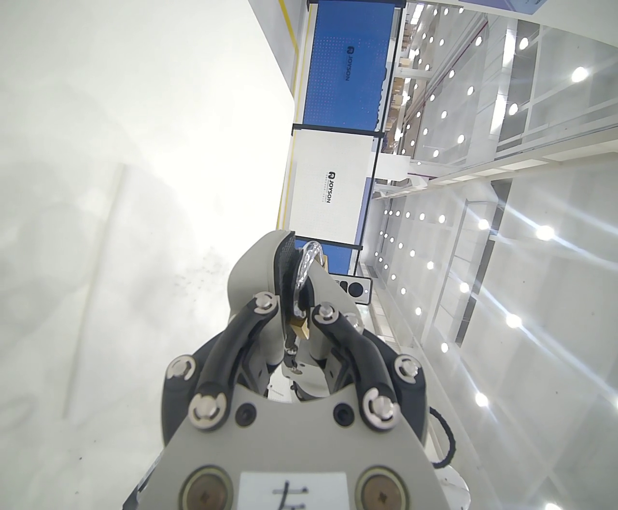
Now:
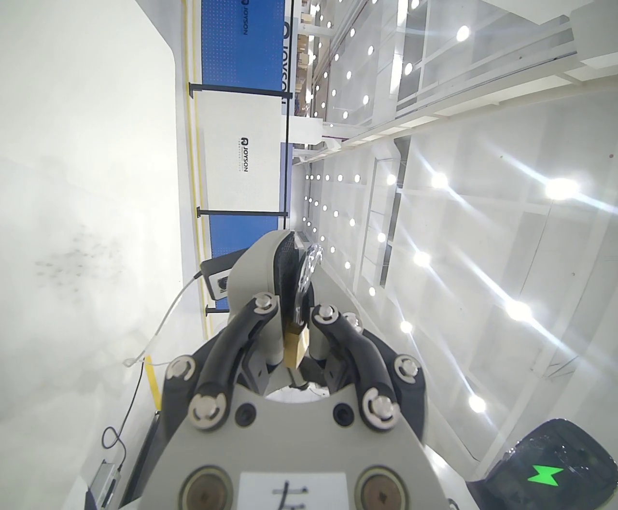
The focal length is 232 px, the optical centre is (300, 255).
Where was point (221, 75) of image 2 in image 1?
[320, 116]
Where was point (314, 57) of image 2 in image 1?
[408, 98]
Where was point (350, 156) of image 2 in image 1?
[436, 195]
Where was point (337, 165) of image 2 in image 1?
[420, 203]
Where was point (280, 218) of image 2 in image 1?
[354, 251]
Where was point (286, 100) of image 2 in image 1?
[377, 139]
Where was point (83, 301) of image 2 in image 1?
[200, 311]
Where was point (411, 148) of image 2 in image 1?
[512, 192]
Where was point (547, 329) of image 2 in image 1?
out of view
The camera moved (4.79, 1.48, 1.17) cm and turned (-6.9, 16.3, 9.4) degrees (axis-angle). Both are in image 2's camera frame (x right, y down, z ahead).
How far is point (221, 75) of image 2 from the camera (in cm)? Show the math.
In image 1: (320, 116)
Lens distortion: too large to triangulate
Depth ~ 246.2 cm
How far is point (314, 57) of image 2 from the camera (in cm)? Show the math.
In image 1: (408, 98)
Lens distortion: too large to triangulate
Depth ~ 582.8 cm
